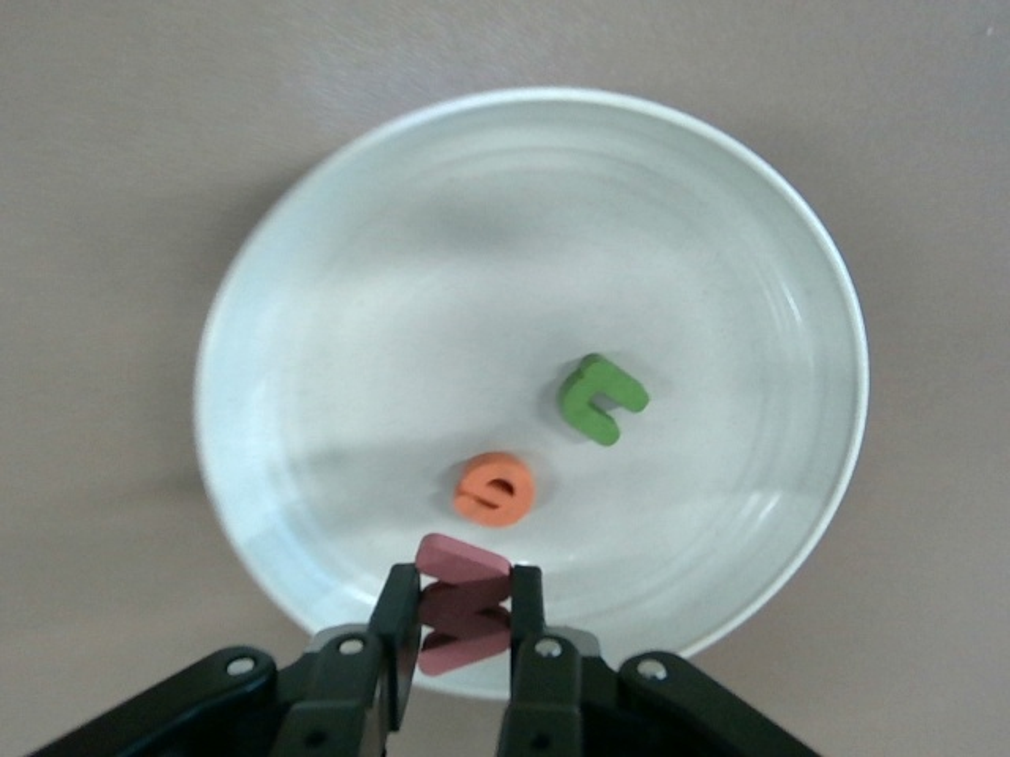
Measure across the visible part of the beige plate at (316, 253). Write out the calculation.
Actual span ~ 19.2 cm
Edge pixels: (204, 334), (866, 406)
Span in the image = sqrt((866 - 204)**2 + (406 - 334)**2) = 666 px
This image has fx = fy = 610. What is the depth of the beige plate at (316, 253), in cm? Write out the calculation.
Depth = focal length * actual span / span in the image = 610 * 19.2 / 666 = 17.6 cm
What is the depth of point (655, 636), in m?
0.221
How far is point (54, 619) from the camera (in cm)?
22.6
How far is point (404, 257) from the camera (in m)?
0.181
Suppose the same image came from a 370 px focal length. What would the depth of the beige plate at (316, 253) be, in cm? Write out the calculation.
Depth = focal length * actual span / span in the image = 370 * 19.2 / 666 = 10.7 cm
